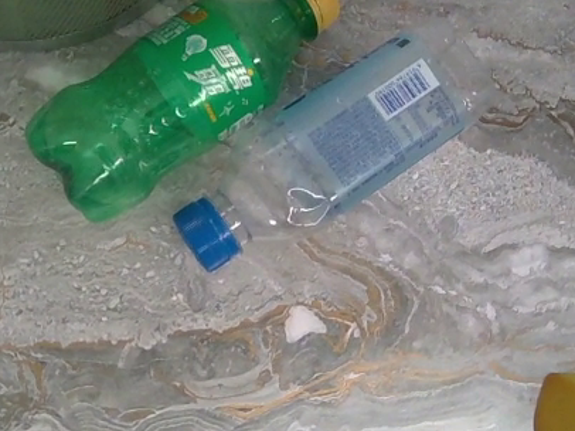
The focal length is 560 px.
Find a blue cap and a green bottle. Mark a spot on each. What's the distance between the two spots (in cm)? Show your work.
Blue cap: pixel (204, 230), depth ≈ 24.7 cm
Green bottle: pixel (198, 77), depth ≈ 23.7 cm
Gap across the image ≈ 6.6 cm
Depth gap = 24.7 - 23.7 = 1.0 cm
Straight-line distance = √(gap across the image² + depth gap²) = √(6.6² + 1.0²) = 6.7 cm
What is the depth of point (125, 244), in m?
0.283
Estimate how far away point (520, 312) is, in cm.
30.3
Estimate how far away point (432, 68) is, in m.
0.255
